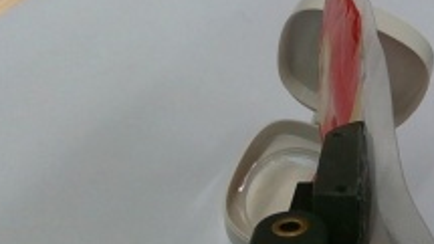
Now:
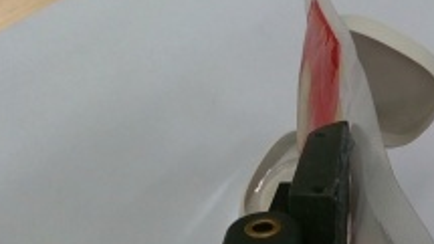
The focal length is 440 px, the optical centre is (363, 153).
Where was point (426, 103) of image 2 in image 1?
[415, 84]
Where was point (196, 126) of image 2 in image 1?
[181, 122]
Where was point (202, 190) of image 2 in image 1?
[192, 189]
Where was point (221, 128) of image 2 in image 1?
[207, 122]
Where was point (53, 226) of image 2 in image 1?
[40, 238]
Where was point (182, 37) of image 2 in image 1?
[159, 29]
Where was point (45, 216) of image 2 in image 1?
[30, 228]
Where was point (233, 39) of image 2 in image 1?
[213, 27]
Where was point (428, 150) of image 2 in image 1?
[426, 129]
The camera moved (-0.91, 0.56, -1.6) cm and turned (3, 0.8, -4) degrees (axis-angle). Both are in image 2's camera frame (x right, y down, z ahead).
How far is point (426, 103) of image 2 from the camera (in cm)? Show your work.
Match in image 1: (415, 84)
Lens distortion: small
Without the rotation = (415, 84) rotated by (-3, -0.8, 4) degrees = (412, 111)
Parallax in x = 412 - 426 = -14 px
Pixels from centre = 412 - 363 = 49 px
Depth = (focal length * move right - pixels from centre * move ahead) / parallax = (440 * (-0.91) - 49 * (-1.6)) / (-14) = (-400.4 - (-78.4)) / (-14) = -322 / (-14) = 23.0 cm
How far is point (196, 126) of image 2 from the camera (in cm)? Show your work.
Match in image 1: (181, 122)
Lens distortion: small
Without the rotation = (181, 122) rotated by (-3, -0.8, 4) degrees = (176, 132)
Parallax in x = 176 - 196 = -20 px
Pixels from centre = 176 - 363 = -187 px
Depth = (focal length * move right - pixels from centre * move ahead) / parallax = (440 * (-0.91) - (-187) * (-1.6)) / (-20) = (-400.4 - 299.2) / (-20) = -699.6 / (-20) = 35.0 cm
